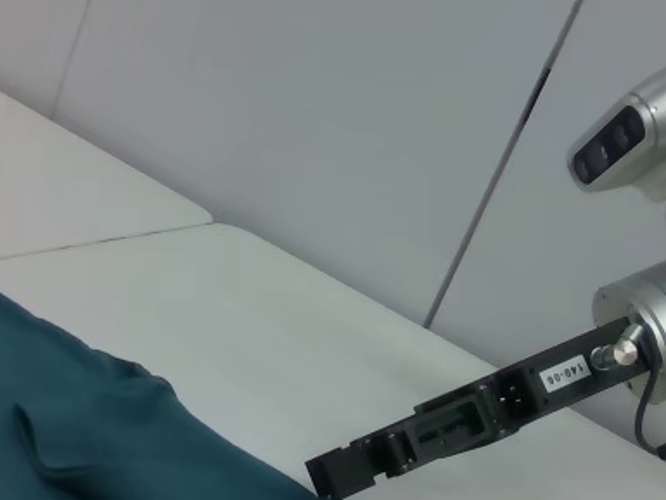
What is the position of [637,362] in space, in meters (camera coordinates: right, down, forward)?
(0.129, 0.048, 0.449)

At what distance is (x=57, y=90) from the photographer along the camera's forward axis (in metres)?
0.93

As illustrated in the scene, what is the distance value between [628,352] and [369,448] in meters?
0.12

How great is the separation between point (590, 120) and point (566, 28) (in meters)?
0.07

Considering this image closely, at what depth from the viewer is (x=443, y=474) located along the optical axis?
1.921ft

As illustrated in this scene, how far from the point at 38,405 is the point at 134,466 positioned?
0.176 ft

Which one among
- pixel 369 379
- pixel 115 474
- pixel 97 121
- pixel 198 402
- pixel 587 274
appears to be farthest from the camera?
pixel 97 121

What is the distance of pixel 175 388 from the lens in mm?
547

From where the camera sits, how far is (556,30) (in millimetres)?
764

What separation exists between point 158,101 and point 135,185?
84mm

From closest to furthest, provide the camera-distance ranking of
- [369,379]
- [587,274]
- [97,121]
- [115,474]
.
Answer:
[115,474] → [369,379] → [587,274] → [97,121]

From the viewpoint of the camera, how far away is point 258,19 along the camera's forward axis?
848mm

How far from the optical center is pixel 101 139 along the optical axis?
917 millimetres

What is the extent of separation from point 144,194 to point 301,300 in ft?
0.56

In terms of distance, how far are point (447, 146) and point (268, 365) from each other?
26.3cm

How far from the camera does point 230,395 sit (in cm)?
56.8

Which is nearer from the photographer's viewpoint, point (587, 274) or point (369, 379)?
point (369, 379)

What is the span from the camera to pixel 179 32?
87.6cm

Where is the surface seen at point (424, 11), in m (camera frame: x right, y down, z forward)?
(0.069, -0.179, 0.797)

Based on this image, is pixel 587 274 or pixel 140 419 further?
pixel 587 274

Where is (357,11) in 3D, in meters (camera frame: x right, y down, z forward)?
(0.019, -0.184, 0.816)

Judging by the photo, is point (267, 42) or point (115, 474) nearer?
point (115, 474)

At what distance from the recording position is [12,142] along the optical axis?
82.0 centimetres
